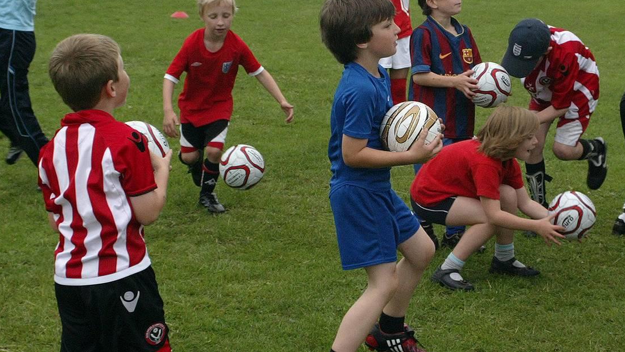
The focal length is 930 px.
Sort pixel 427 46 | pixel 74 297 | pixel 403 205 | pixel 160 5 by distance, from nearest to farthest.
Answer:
pixel 74 297, pixel 403 205, pixel 427 46, pixel 160 5

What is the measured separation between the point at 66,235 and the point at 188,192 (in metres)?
3.99

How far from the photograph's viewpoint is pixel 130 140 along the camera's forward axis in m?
3.53

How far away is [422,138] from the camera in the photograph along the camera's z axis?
4121mm

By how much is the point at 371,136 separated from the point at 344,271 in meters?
2.00

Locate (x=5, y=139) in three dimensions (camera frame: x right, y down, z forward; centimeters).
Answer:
(-280, -34, 880)

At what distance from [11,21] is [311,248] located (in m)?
3.12

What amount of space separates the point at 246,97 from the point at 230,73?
3.25 metres

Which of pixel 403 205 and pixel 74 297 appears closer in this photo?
pixel 74 297

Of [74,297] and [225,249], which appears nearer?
[74,297]

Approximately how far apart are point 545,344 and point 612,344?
1.17ft

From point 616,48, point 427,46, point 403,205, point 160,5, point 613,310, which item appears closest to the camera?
point 403,205

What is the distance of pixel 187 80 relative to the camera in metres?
7.02

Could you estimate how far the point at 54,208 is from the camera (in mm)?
3558

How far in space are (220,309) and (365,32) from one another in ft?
6.70

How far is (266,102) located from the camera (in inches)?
400

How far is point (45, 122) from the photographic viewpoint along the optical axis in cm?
915

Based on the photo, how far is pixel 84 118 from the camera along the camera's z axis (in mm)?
3562

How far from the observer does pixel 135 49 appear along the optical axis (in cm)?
1239

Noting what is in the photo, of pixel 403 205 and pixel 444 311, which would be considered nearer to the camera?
pixel 403 205

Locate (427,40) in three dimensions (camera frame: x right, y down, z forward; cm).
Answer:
(79, -94, 634)

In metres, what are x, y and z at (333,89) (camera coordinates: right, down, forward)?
(0.24, -0.99, 10.59)

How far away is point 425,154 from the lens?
408 centimetres
